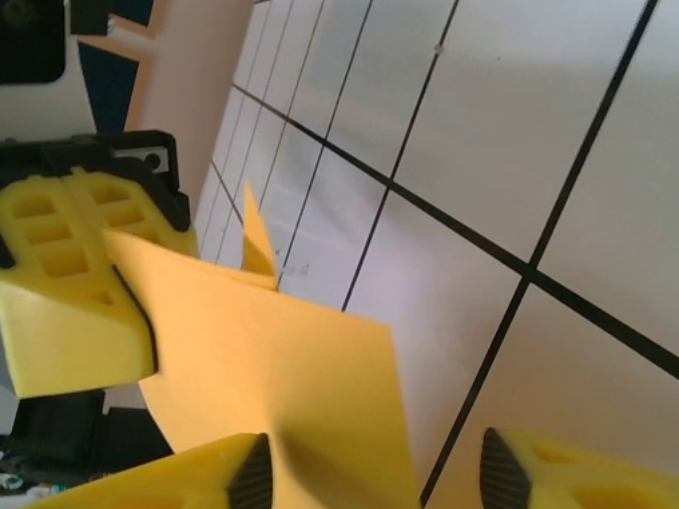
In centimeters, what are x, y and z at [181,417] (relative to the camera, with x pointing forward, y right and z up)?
(12.9, -3.8, -4.0)

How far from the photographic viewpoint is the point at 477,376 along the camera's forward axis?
0.514ft

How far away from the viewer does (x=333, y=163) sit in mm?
300

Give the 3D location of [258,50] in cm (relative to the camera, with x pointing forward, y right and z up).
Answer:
(56.2, -8.4, 21.5)

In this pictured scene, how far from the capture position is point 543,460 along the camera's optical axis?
0.245 feet

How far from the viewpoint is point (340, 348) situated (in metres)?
0.078

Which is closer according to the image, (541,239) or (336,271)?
(541,239)

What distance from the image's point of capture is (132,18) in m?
0.660

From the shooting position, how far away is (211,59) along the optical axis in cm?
69.2

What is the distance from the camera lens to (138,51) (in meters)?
0.673

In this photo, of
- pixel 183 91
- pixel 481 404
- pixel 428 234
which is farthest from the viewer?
pixel 183 91

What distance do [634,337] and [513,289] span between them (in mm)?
41

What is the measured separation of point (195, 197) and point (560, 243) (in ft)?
2.174

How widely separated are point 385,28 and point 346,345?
237 mm

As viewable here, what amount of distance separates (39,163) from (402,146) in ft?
0.447

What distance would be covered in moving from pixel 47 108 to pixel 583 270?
0.168m

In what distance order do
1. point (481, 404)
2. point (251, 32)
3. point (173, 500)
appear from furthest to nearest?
point (251, 32)
point (481, 404)
point (173, 500)

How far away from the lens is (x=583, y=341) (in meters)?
0.125

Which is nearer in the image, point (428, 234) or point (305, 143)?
point (428, 234)

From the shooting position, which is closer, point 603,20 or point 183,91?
point 603,20

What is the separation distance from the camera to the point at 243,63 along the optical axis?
2.068ft

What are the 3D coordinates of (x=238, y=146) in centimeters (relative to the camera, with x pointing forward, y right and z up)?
(55.5, -10.4, 11.2)

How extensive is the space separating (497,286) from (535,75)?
6.6 cm
